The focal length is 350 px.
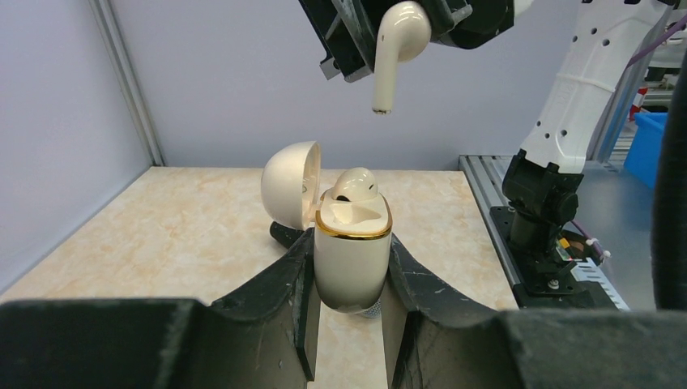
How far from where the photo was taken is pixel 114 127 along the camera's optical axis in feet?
2.404

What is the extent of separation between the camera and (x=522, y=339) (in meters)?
0.032

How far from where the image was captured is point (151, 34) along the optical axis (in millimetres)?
709

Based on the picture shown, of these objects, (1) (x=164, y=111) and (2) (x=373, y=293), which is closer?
(2) (x=373, y=293)

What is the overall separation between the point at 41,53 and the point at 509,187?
0.765 meters

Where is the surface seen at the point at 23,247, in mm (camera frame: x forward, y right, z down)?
(545, -513, 83)

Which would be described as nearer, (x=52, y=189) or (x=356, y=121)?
(x=52, y=189)

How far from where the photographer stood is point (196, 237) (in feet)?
1.904

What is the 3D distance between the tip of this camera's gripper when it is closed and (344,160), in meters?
0.689

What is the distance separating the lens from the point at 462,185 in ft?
2.288

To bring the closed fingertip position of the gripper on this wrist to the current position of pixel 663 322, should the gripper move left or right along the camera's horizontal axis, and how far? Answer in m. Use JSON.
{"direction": "right", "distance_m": 0.031}

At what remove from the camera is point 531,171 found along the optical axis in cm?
45.3

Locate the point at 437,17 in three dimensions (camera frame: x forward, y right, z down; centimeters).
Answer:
(9.5, 2.4, -4.8)

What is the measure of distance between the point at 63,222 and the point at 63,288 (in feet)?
0.588

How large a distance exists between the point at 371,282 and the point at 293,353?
0.109ft

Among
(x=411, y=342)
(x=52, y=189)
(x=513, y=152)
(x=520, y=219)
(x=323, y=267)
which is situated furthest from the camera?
(x=513, y=152)

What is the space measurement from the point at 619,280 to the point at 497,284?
0.542 ft

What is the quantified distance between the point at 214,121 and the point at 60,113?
279 mm

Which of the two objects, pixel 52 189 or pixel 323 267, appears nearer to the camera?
pixel 323 267

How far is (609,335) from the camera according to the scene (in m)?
0.032

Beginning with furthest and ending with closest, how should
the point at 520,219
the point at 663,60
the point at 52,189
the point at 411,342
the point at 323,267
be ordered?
the point at 663,60 > the point at 52,189 > the point at 520,219 > the point at 323,267 > the point at 411,342

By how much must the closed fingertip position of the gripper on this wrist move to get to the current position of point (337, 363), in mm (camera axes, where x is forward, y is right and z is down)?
(238, -13, 168)

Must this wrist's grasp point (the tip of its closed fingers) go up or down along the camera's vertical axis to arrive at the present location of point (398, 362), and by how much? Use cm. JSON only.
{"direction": "down", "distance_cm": 1.9}

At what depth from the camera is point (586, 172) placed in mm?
717

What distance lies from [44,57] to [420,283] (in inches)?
29.75

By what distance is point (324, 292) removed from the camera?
10.3 cm

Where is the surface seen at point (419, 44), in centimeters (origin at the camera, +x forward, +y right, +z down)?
(9.7, 1.9, -4.2)
